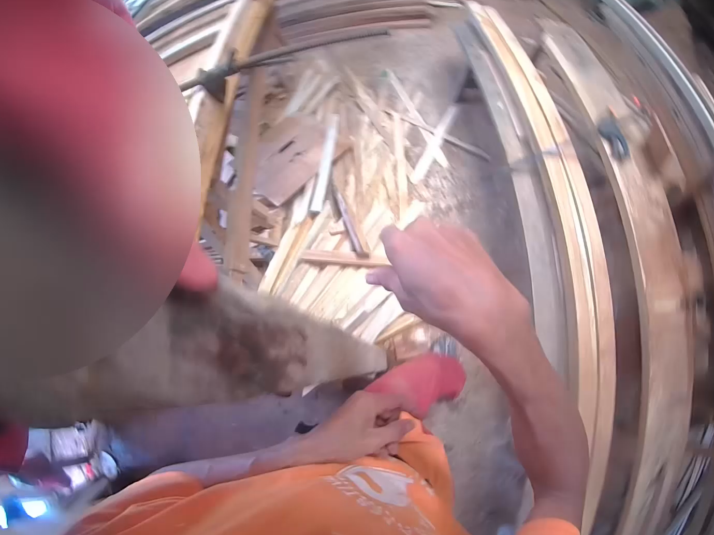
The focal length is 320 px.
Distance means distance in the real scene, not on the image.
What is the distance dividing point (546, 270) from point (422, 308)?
97.8 cm

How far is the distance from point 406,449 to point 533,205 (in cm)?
97.6

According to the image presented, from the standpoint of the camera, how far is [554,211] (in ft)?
3.185

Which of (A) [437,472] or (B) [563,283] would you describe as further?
(B) [563,283]

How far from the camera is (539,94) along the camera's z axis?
1075mm

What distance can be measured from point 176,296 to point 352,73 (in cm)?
228.5

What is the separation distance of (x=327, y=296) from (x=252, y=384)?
1120 mm

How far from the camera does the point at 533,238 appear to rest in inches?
40.06

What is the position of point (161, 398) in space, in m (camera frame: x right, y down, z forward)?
(-0.085, 0.056, 0.111)

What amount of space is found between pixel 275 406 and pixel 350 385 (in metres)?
0.405

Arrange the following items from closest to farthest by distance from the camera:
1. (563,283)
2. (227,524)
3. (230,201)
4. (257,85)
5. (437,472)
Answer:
(227,524) < (437,472) < (563,283) < (230,201) < (257,85)

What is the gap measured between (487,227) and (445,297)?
144.5 cm

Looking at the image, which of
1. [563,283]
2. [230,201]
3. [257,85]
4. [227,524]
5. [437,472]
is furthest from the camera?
[257,85]

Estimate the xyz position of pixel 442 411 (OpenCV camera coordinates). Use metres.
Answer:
(0.395, 0.641, 1.298)

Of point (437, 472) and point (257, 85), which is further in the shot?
point (257, 85)

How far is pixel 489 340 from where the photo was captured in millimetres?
193

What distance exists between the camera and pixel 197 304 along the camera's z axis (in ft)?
0.491

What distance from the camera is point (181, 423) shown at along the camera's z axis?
4.764ft

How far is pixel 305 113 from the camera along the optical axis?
6.083 ft

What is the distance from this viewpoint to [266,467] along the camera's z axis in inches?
11.82

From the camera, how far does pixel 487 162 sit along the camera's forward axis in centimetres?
159.7

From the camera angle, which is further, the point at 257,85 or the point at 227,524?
the point at 257,85

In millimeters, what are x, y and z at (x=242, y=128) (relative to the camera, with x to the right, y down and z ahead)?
(-458, -587, 1168)
